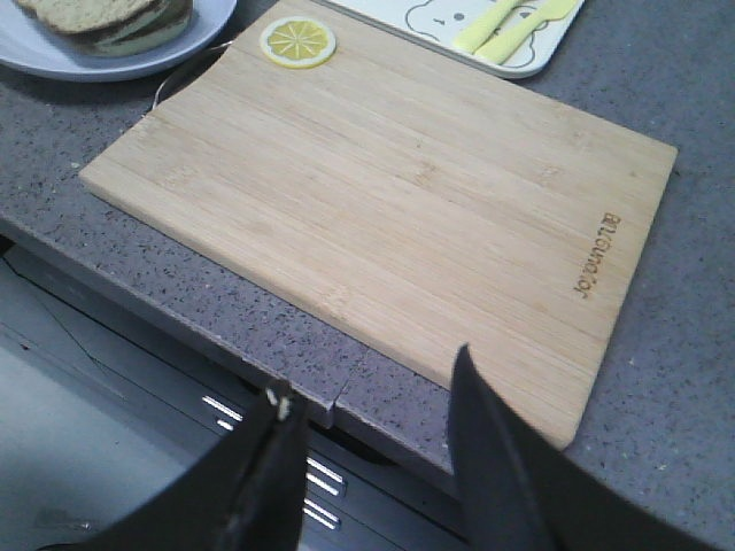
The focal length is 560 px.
Straight-line range from the fingertips to the wooden cutting board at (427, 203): 259 mm.
Depth-wise, along the approach, the white tray at (430, 22) lies in front of the fingers by 427 mm.
Taken left-right from the claw, the white tray at (430, 22) is located 50 mm right.
Looking through the wrist camera, the vertical separation between the gripper's forward line and the white tray at (430, 22) is 92 mm up.
